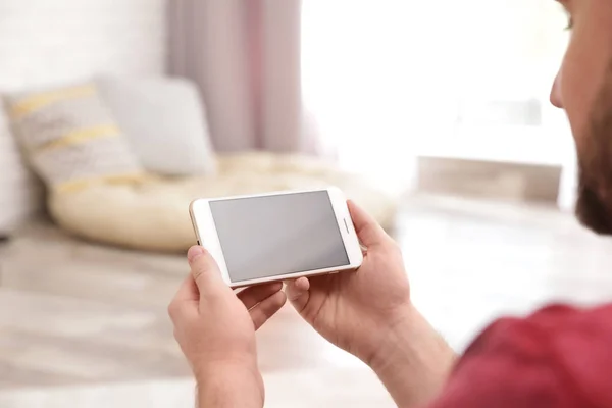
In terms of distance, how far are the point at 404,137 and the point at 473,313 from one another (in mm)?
1471

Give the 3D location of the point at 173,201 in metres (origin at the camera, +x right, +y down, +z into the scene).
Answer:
(-0.44, -0.01, 2.46)

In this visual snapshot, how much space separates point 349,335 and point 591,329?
2.03 ft

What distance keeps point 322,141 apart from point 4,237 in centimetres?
154

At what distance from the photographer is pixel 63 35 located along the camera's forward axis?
2.84 meters

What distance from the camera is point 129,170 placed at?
274 cm

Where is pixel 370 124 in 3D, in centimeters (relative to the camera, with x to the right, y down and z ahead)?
(30, -37, 346)

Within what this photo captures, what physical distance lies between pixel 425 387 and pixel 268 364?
902 mm

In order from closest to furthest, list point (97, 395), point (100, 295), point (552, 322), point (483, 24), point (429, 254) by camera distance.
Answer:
point (552, 322), point (97, 395), point (100, 295), point (429, 254), point (483, 24)

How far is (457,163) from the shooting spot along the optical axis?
3.47 meters

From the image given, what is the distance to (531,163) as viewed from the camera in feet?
11.1

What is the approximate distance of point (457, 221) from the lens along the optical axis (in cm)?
302

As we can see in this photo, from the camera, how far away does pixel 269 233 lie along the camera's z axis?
1133 millimetres

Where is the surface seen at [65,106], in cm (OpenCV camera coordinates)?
(-86, -35, 266)

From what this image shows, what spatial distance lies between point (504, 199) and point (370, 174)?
710 mm

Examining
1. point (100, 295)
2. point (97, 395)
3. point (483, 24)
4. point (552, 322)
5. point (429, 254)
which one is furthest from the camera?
point (483, 24)

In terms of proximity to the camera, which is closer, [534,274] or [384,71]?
[534,274]

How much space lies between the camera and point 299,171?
3020 mm

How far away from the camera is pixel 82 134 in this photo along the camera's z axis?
265 cm

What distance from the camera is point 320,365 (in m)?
1.79

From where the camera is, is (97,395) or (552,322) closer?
(552,322)

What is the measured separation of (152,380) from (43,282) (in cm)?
70
